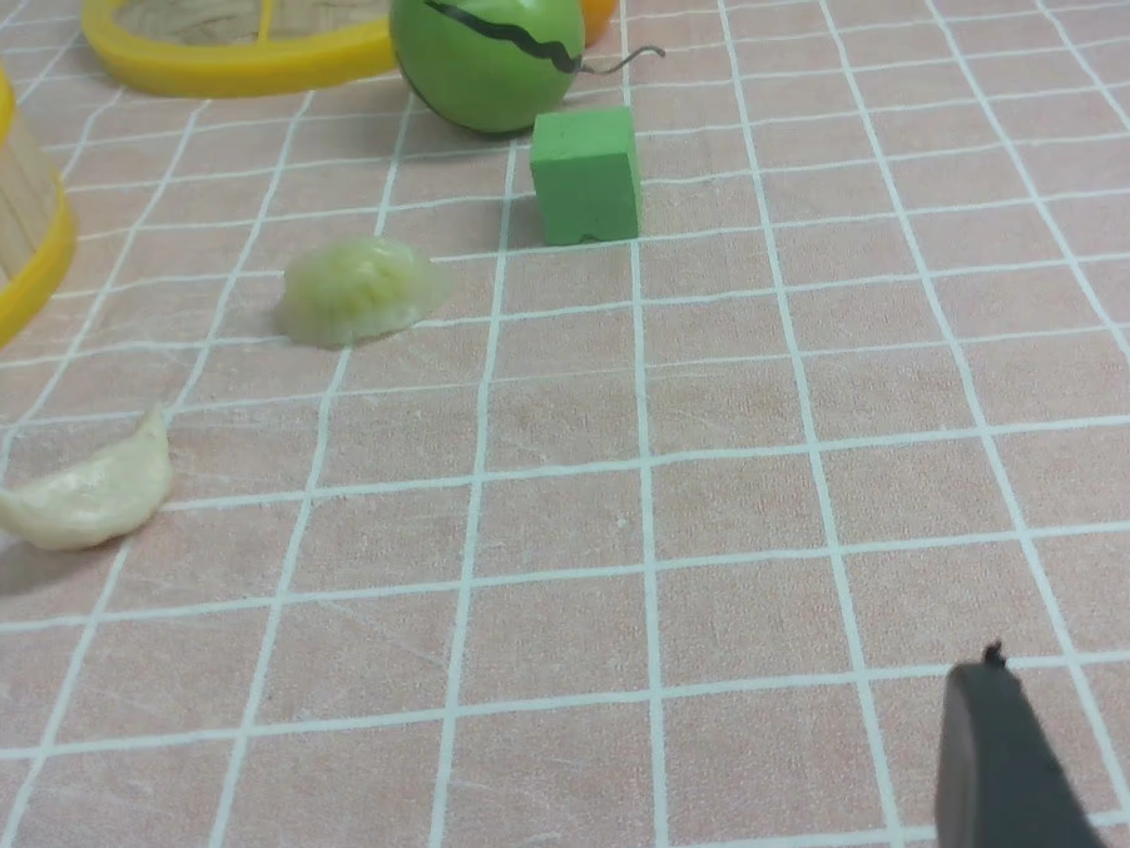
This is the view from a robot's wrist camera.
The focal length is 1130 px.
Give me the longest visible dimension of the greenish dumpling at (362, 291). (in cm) 5.7 cm
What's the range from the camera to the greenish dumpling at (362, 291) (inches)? 14.7 in
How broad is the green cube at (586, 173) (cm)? 3.5 cm
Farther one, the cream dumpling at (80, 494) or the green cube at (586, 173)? the green cube
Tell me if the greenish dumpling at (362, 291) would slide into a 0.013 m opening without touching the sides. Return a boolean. false
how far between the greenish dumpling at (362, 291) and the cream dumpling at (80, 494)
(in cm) 10.9 cm
